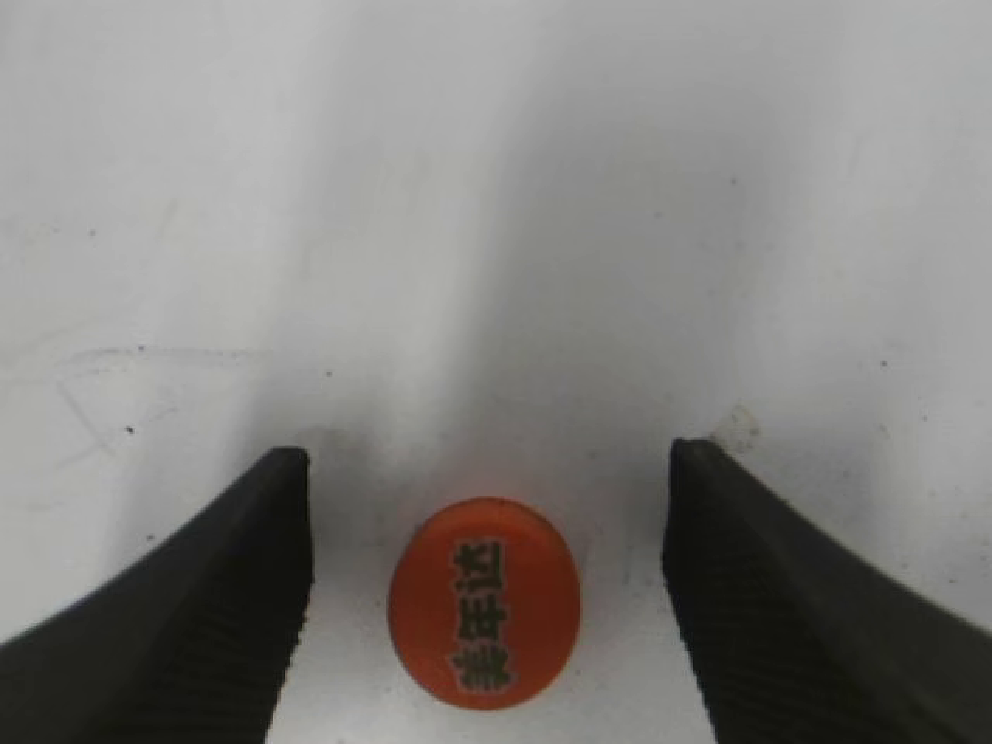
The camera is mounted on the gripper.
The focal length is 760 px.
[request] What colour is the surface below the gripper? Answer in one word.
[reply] White
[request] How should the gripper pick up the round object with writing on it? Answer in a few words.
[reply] Grip it gently by opposite sides.
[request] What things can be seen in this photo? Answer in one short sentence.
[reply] A round orange-red cap with dark Chinese characters and two black gripper fingers are over a scuffed, pale surface.
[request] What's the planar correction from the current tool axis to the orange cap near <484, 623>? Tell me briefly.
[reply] Go 0.001 m left and 0.011 m down.
